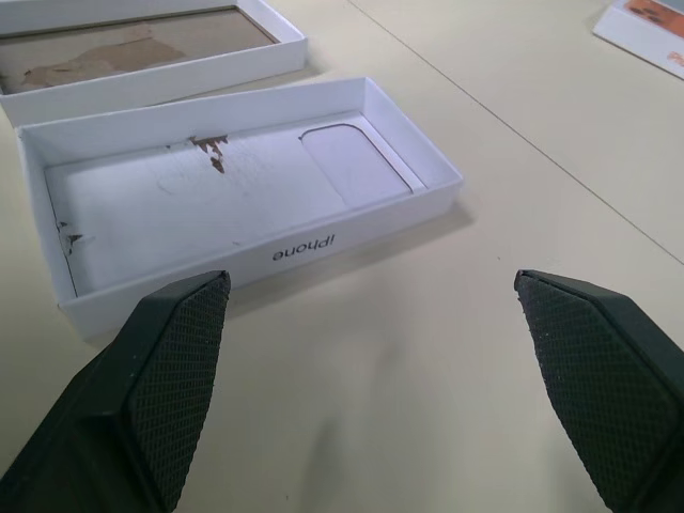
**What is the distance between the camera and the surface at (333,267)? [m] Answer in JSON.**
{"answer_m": 0.198}

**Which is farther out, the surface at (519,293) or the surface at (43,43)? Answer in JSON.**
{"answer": "surface at (43,43)"}

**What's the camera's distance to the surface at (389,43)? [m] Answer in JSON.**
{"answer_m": 0.350}

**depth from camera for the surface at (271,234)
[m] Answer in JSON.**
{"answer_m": 0.202}

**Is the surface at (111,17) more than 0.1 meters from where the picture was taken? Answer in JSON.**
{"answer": true}

